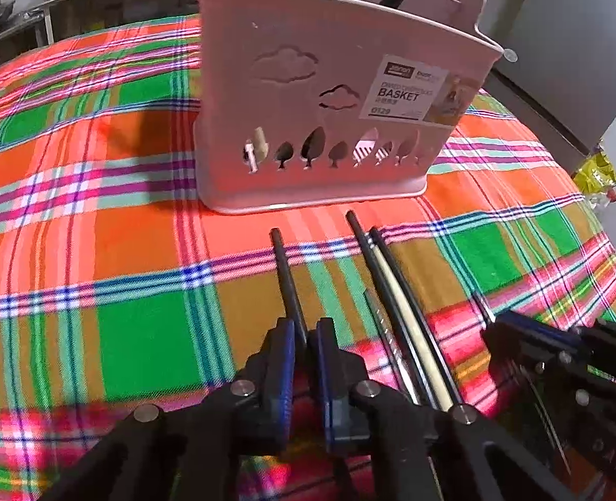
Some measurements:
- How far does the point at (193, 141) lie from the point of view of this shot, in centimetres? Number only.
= 17.8
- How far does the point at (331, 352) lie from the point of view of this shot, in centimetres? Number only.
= 9.7
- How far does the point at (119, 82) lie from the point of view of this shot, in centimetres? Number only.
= 19.5
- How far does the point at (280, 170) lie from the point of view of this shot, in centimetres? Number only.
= 14.9
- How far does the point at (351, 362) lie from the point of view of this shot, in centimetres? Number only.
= 9.4
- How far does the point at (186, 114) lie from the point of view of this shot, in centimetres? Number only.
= 18.8
